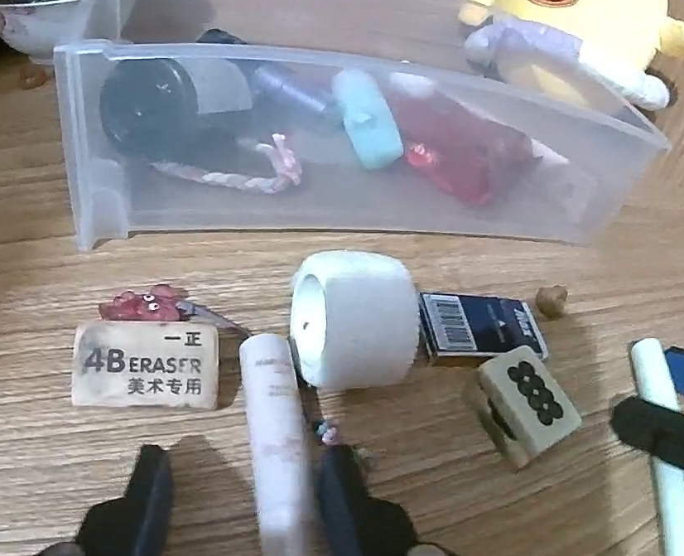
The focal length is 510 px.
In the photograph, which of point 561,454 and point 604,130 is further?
point 604,130

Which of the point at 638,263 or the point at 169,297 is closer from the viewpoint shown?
the point at 169,297

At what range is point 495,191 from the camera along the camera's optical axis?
206 mm

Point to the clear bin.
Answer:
(331, 212)

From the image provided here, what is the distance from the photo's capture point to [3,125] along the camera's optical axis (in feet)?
0.693

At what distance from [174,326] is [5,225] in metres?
0.096

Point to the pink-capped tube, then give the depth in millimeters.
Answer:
(286, 485), 113 millimeters

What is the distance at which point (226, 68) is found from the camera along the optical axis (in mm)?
135

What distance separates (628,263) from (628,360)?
8.0 cm

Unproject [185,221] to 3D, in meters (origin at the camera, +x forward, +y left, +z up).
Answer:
(0.178, 0.056, 0.021)

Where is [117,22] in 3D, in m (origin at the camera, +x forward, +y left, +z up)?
(0.230, 0.112, 0.141)

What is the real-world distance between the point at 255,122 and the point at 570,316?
152 mm

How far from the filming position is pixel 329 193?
186mm

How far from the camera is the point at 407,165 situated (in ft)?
0.605

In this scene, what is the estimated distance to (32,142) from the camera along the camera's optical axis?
20.5 centimetres

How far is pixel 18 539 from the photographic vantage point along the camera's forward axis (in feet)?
0.308

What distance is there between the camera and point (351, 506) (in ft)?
0.296

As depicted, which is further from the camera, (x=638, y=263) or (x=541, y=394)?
(x=638, y=263)
